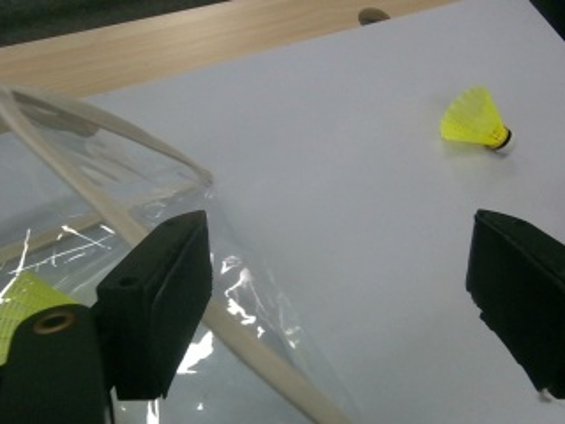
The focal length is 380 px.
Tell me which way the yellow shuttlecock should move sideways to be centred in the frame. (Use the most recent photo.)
Left.
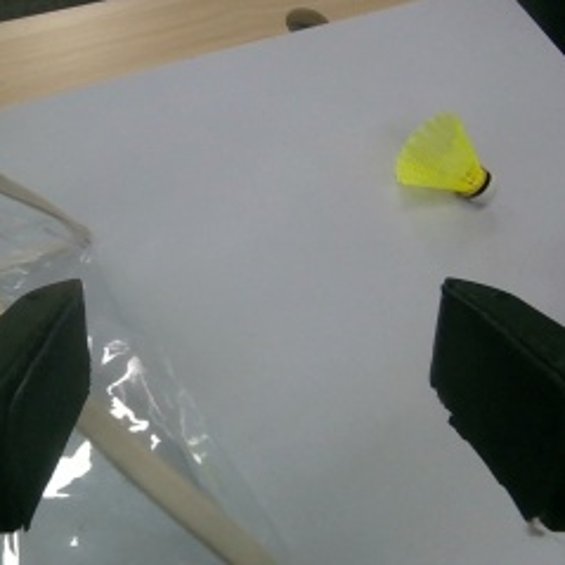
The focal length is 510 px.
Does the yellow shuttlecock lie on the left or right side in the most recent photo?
Right.
